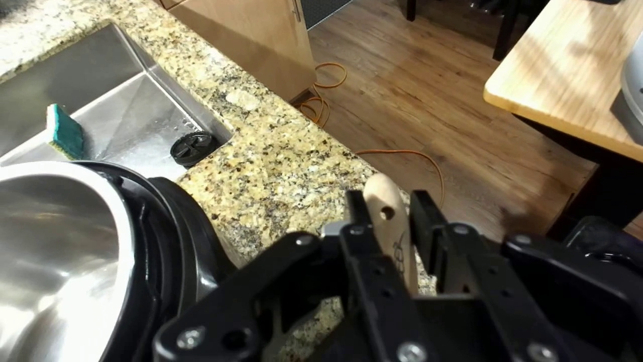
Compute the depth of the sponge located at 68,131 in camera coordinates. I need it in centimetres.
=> 77.9 centimetres.
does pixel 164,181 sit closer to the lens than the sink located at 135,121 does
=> Yes.
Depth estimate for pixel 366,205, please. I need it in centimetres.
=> 16.5 centimetres.
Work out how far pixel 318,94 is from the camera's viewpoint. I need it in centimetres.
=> 179.1 centimetres.
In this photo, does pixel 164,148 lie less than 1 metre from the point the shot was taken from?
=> Yes.
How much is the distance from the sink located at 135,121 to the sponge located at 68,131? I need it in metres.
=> 0.130 metres.
